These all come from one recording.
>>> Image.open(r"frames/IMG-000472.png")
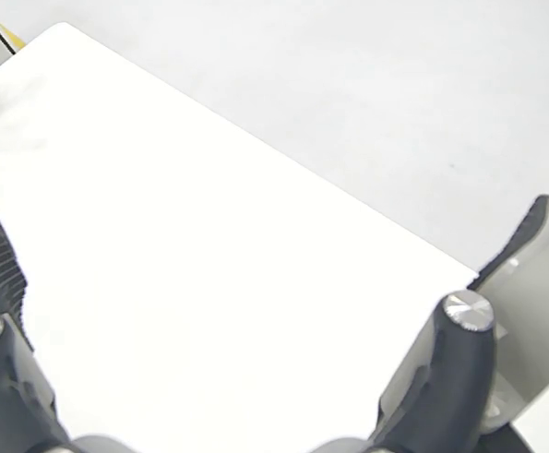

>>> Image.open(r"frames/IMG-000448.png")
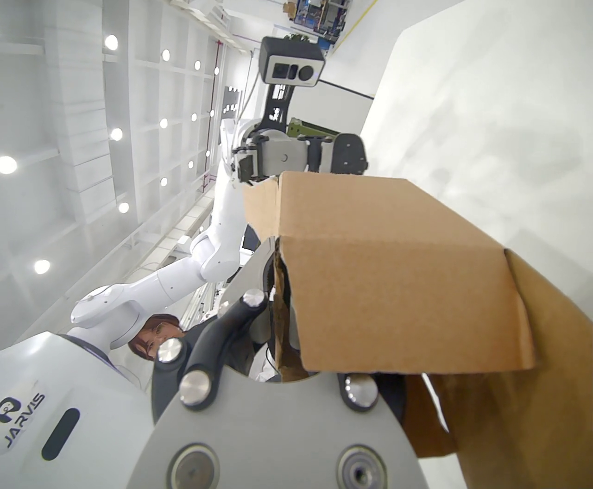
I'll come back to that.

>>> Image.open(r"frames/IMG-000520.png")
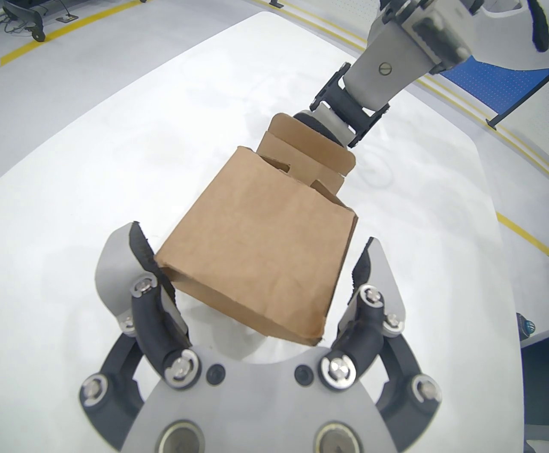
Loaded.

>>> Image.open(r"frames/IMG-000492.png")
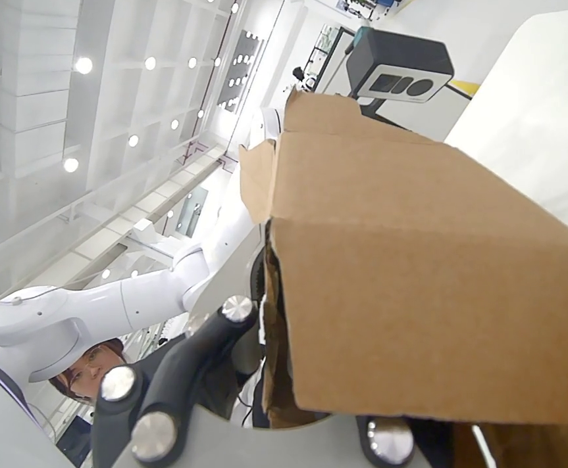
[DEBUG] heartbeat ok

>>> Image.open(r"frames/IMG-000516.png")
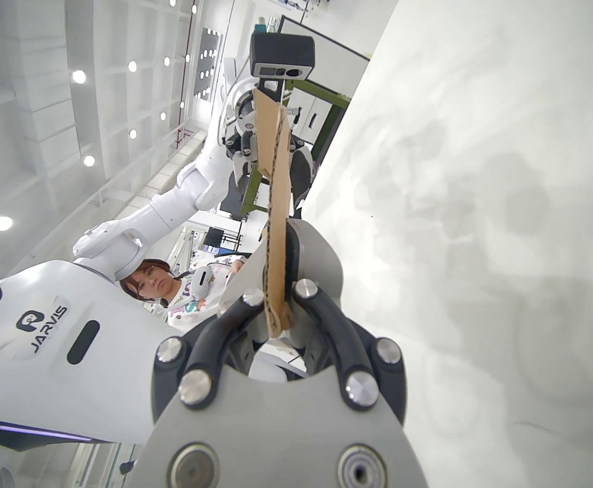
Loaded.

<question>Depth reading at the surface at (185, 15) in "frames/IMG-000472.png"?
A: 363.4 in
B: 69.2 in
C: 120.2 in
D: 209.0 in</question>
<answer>B</answer>
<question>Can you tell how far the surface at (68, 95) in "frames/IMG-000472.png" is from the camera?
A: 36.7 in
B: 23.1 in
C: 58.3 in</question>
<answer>B</answer>
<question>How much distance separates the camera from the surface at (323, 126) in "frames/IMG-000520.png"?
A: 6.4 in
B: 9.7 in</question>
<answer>A</answer>
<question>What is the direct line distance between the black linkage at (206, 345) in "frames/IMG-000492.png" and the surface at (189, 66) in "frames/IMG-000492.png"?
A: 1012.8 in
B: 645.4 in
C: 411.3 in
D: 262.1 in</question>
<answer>D</answer>
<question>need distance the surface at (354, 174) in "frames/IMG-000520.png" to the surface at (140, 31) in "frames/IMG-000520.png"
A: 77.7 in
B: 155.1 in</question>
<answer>A</answer>
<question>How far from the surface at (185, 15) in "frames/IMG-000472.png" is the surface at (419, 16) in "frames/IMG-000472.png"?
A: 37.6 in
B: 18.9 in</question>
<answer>A</answer>
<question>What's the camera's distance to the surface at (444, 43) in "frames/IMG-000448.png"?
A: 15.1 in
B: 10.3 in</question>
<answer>B</answer>
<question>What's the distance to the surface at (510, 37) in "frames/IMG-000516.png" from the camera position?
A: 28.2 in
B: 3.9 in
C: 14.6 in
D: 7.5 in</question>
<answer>D</answer>
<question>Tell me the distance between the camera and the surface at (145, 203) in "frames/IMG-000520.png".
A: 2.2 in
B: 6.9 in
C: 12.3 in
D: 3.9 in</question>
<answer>B</answer>
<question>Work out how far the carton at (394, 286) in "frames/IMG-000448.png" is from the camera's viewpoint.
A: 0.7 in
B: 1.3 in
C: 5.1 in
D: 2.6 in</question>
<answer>D</answer>
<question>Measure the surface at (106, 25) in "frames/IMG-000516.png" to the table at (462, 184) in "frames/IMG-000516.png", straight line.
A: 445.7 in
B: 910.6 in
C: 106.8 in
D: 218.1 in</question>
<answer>D</answer>
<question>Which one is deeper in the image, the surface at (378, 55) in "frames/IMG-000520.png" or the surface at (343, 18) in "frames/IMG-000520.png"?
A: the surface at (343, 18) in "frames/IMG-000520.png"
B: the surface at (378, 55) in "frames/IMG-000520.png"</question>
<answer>A</answer>
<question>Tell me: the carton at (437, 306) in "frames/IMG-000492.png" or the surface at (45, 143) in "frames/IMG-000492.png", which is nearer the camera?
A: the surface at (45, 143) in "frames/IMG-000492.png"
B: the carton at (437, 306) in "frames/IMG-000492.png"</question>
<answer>B</answer>
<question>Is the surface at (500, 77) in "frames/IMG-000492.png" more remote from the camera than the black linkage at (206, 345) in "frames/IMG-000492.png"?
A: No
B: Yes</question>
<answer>B</answer>
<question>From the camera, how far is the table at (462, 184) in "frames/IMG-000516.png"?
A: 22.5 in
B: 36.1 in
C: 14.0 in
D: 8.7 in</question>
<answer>D</answer>
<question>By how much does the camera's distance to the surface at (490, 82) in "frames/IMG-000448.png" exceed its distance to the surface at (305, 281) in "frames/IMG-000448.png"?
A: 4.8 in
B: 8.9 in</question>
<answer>A</answer>
